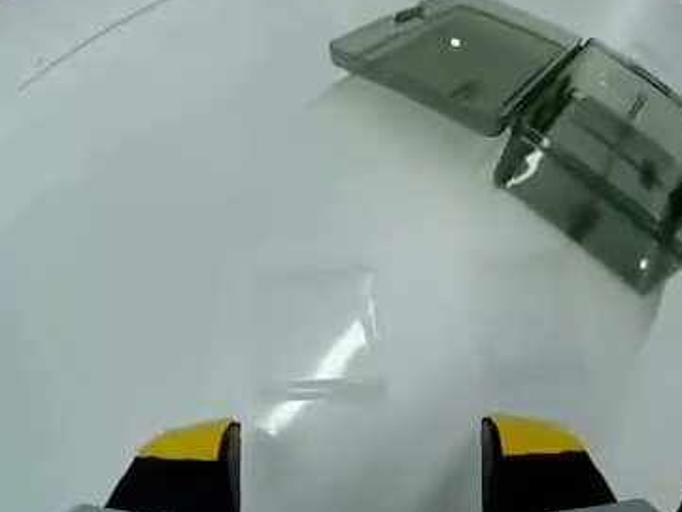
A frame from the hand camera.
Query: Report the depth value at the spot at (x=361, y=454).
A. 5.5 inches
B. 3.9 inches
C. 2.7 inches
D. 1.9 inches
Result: A.
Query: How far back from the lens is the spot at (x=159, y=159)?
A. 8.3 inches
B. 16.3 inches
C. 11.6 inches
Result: A.
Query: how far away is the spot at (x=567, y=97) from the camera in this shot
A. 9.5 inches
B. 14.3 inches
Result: A.
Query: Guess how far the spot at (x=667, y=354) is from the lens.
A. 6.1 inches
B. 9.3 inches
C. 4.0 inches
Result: A.
